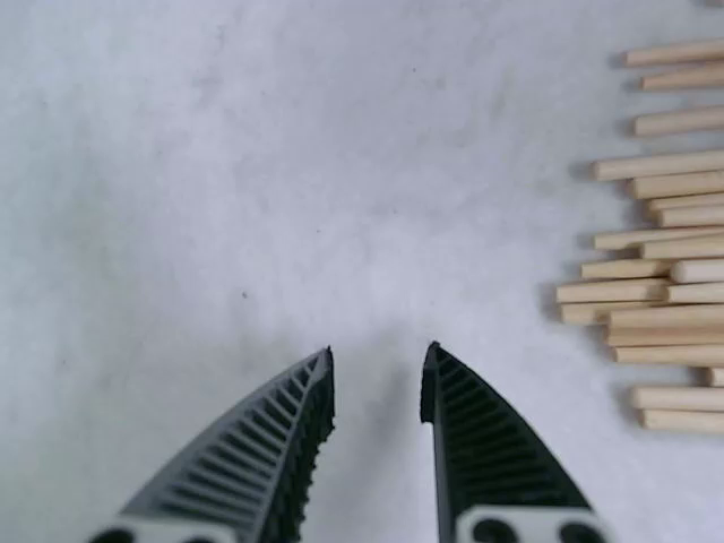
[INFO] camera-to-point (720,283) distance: 109 millimetres.
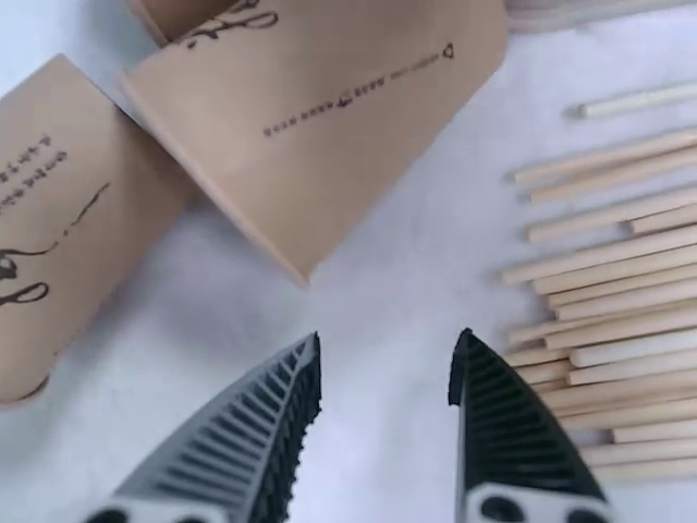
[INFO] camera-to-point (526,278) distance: 142 millimetres.
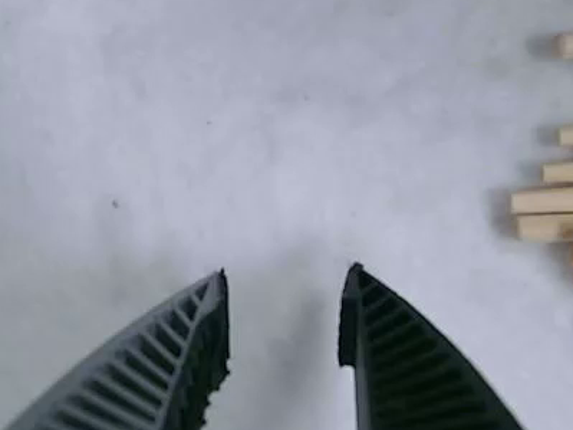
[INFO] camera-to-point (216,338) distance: 116 millimetres.
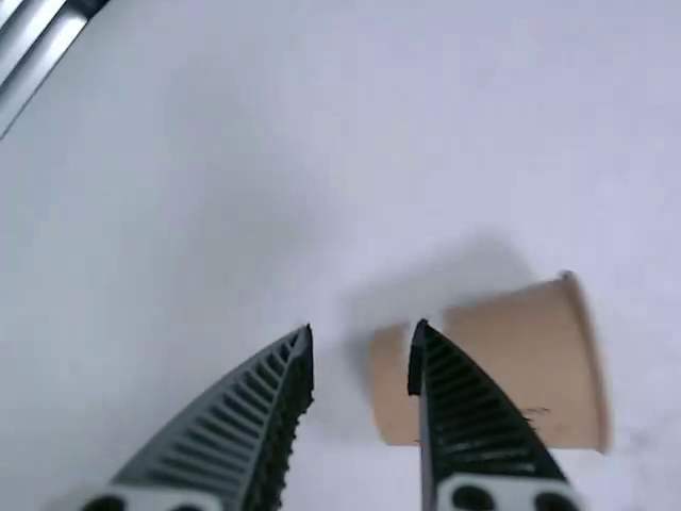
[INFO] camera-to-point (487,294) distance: 231 millimetres.
